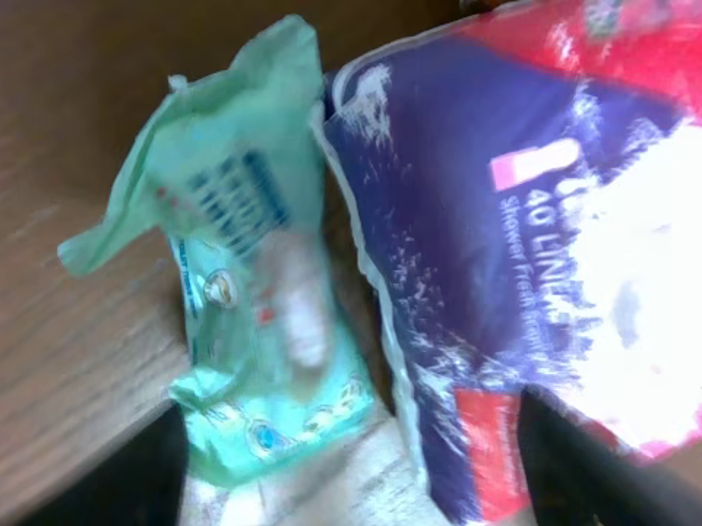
Operator: Camera distance of point (x=236, y=412)? Tell me briefly.
Robot: About 0.119 metres.
Operator: From where this photo was taken, how far away is point (x=459, y=98)? Tell me briefly.
Robot: 0.090 metres.
Operator: How far off is point (x=236, y=412) from point (x=243, y=482)? Tell me briefly.
Robot: I get 0.024 metres.
Operator: Which sits closer to the camera, point (x=644, y=138) or point (x=378, y=447), in this frame? Tell me briefly.
Robot: Looks like point (x=644, y=138).
Operator: how much farther is point (x=243, y=482) compared to point (x=650, y=110)
Tell me briefly.
Robot: Depth difference is 0.036 metres.
Operator: Estimate the distance from the camera to point (x=642, y=123). Tell me briefly.
Robot: About 0.093 metres from the camera.
Operator: Estimate the true distance between point (x=378, y=447) and point (x=650, y=110). Tell me briefly.
Robot: Around 0.141 metres, point to point.
